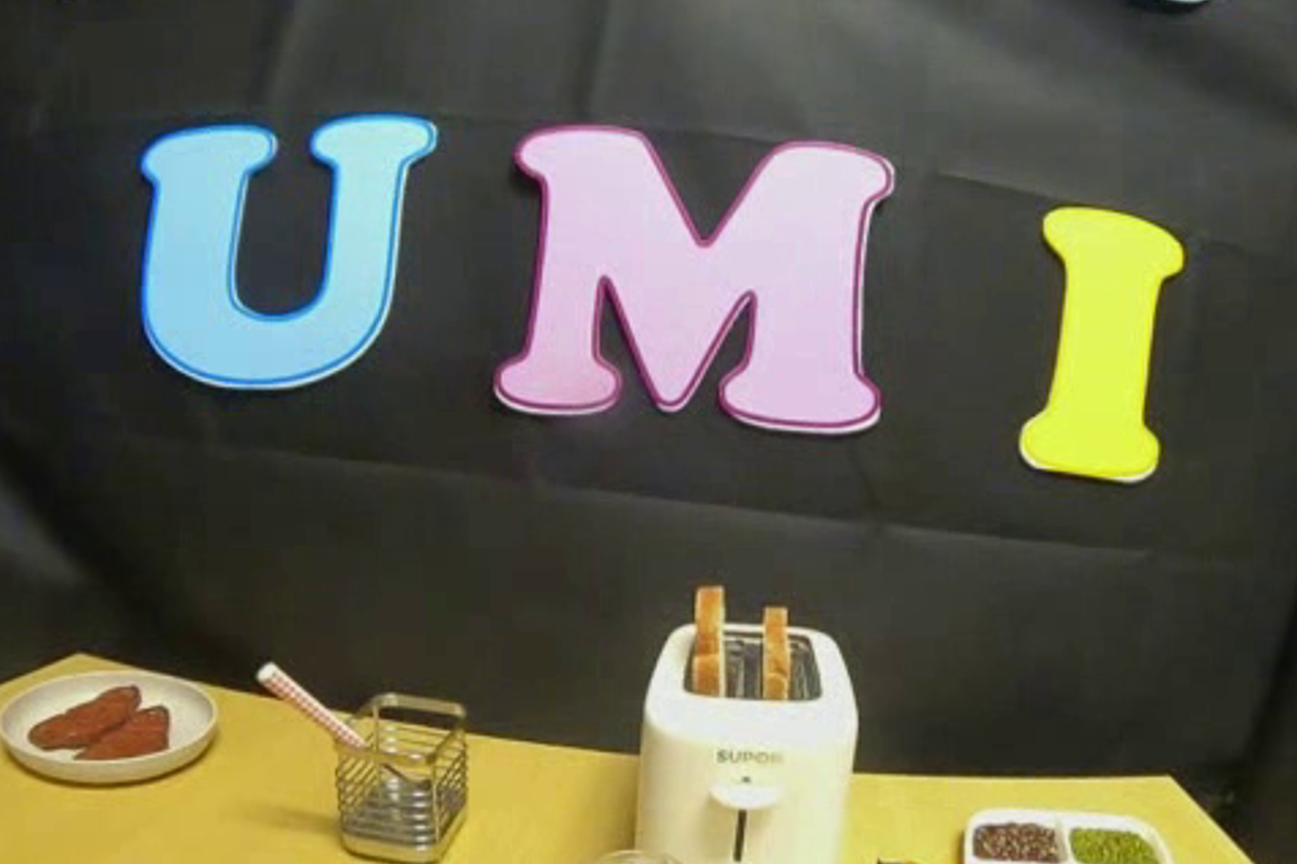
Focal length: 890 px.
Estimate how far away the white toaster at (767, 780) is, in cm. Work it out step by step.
True size ≈ 11.4 cm
Edge pixels: (638, 770), (847, 787)
Size in the image = √((847 − 638)² + (787 − 770)²) = 210 px
Depth = focal length × true size / size in the image = 890 × 11.4 / 210 = 48.3 cm
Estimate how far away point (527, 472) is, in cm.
79.1
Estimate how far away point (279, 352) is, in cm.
78.8
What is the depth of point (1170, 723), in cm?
81.6
